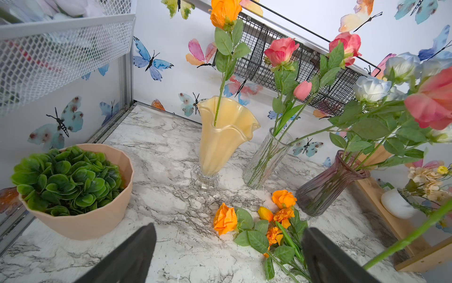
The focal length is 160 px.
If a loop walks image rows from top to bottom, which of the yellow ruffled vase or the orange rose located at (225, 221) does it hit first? The yellow ruffled vase
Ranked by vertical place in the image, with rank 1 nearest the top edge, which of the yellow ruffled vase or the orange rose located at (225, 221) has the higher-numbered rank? The orange rose
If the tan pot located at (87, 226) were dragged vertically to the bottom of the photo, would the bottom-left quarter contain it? Yes
